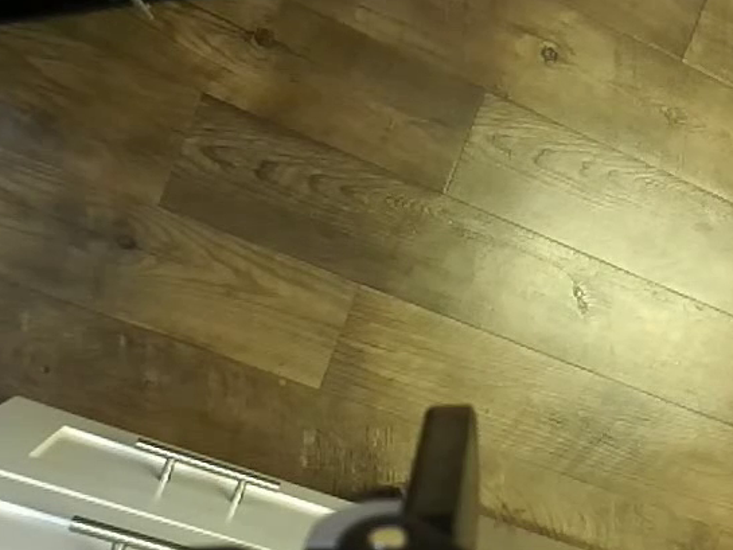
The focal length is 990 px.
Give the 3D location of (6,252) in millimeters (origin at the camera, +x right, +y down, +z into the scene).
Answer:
(-427, -23, 1321)

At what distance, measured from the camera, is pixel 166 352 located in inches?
52.67

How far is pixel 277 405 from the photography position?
1.351m

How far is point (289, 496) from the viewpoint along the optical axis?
118.3cm

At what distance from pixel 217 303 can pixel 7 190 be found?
274mm

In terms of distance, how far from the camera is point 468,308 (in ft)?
4.482

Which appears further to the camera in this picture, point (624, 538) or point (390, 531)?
point (624, 538)

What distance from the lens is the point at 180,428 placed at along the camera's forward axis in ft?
4.402

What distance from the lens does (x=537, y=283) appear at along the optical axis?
1374 mm

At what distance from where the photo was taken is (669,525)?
4.607 ft

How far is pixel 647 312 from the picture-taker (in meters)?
1.389

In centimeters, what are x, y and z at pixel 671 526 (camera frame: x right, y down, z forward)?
(45.3, 37.7, 140.5)

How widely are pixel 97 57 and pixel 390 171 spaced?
37.5cm

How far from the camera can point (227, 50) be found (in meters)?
1.331

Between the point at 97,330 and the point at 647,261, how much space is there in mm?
740

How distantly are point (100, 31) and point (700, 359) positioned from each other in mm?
908

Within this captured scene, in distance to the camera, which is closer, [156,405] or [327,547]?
[327,547]

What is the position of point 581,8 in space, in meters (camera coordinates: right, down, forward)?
(0.297, -0.367, 1.361)

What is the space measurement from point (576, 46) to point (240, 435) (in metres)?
0.696

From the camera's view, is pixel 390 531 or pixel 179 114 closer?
pixel 390 531

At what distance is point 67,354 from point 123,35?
40.0cm
